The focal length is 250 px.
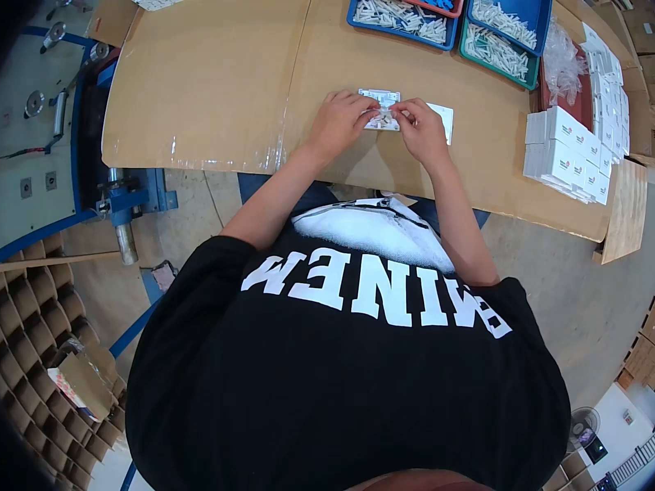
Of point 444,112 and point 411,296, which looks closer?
point 411,296

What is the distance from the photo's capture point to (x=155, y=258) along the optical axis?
1351 mm

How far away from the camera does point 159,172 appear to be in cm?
116.2

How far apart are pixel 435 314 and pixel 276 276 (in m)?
0.163

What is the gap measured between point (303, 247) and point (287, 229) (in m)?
0.092

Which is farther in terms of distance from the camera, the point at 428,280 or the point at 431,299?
the point at 428,280

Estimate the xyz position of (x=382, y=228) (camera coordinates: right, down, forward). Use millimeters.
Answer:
(72, -22, 325)

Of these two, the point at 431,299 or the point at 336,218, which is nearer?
the point at 431,299

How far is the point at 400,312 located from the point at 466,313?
7.2cm

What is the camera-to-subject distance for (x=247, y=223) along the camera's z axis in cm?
36.9

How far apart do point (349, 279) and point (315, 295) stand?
43 millimetres

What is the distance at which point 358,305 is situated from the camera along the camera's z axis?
0.220 metres

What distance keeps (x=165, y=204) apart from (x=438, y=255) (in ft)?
4.715

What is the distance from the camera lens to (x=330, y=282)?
0.776ft

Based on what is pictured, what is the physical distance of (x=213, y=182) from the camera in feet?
3.969

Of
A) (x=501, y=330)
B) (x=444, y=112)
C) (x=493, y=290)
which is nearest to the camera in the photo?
(x=501, y=330)

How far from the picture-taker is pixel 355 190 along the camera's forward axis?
4.016ft

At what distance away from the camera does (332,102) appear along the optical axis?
0.379m

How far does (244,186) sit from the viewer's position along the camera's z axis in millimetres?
568

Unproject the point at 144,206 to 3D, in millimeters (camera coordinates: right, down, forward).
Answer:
(-1091, -218, 1181)

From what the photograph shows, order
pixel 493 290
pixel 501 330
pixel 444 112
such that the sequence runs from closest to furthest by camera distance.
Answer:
pixel 501 330
pixel 493 290
pixel 444 112

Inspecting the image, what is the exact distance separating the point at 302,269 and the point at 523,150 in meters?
0.620

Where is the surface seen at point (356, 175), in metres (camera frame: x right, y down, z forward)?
(0.058, -0.144, 0.504)
